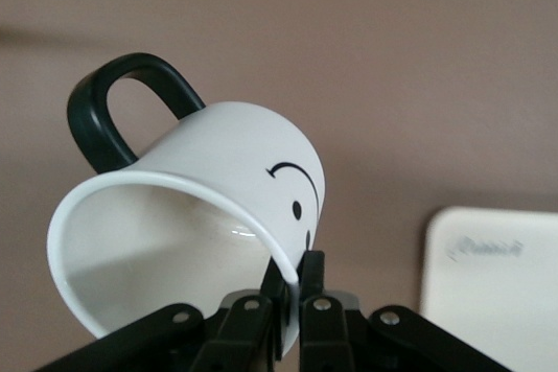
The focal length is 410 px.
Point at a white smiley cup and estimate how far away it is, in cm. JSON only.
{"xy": [183, 224], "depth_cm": 20.3}
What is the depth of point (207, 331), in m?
0.113
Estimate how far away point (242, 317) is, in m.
0.114
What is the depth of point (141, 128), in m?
0.434
